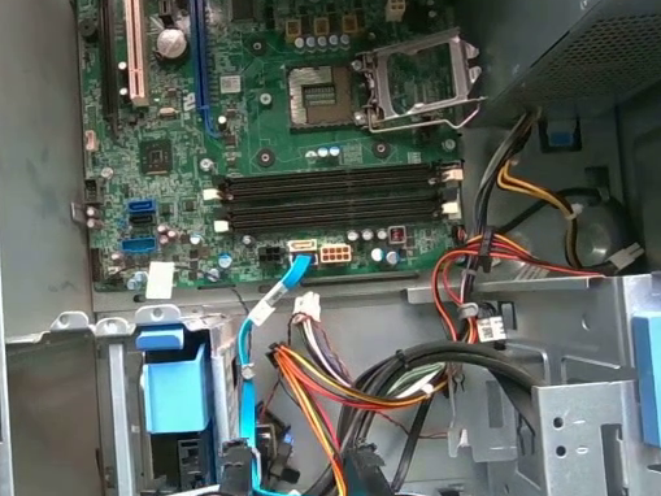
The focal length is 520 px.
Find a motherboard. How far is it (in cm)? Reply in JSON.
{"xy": [278, 105], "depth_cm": 33.9}
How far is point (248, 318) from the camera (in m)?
0.28
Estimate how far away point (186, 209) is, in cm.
33.6
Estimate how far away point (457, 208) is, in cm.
31.2
